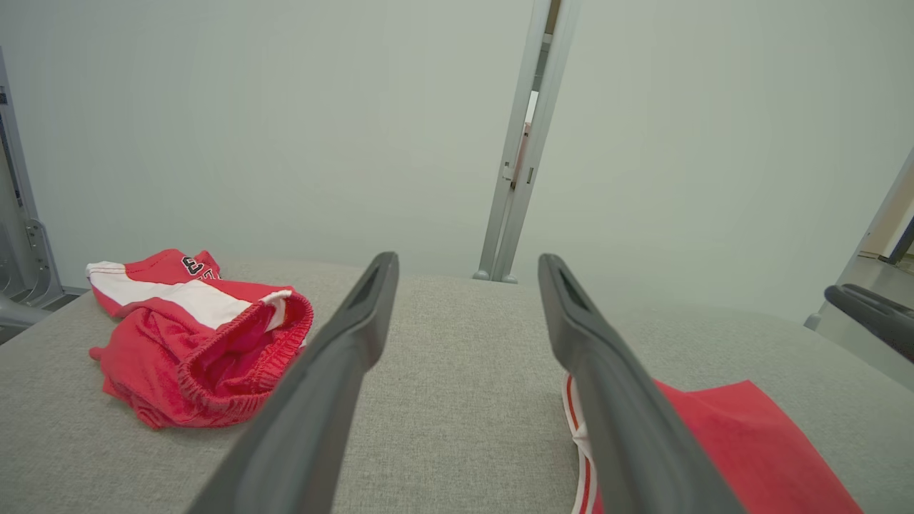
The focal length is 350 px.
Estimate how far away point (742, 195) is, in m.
0.817
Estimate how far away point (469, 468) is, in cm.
24.3
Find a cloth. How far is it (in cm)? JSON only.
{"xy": [201, 350], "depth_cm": 22.2}
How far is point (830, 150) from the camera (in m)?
0.788
